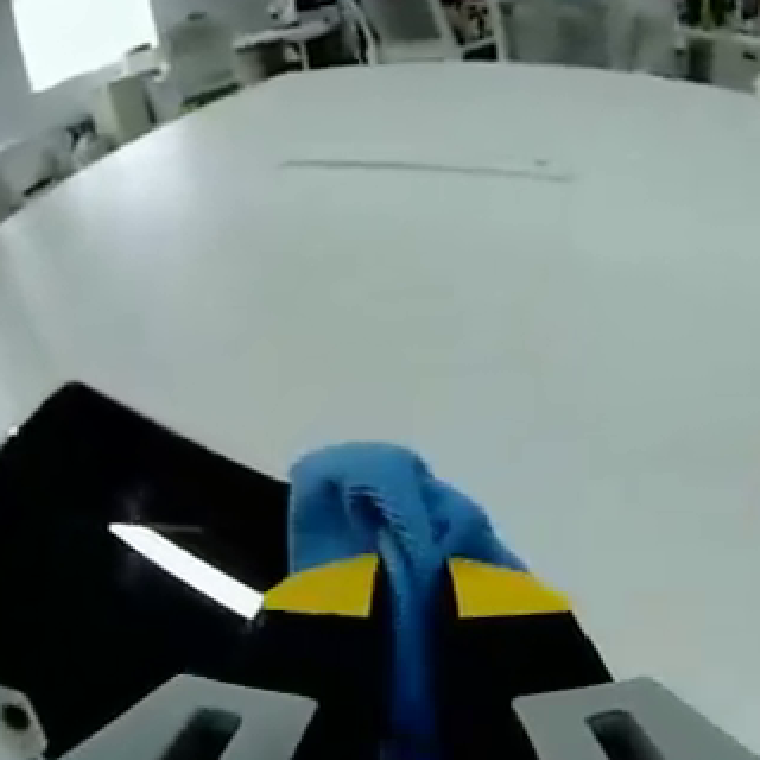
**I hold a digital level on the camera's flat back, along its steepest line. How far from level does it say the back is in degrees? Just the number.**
47

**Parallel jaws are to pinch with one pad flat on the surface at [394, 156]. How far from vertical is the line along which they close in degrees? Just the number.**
0

